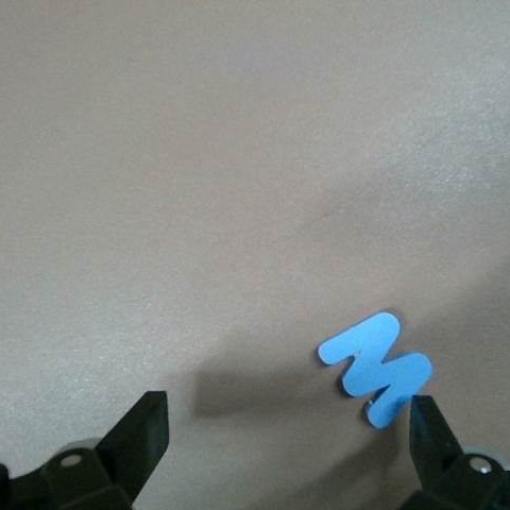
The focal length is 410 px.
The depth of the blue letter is 153 millimetres.
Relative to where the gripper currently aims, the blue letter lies 40 millimetres right and 18 millimetres up.
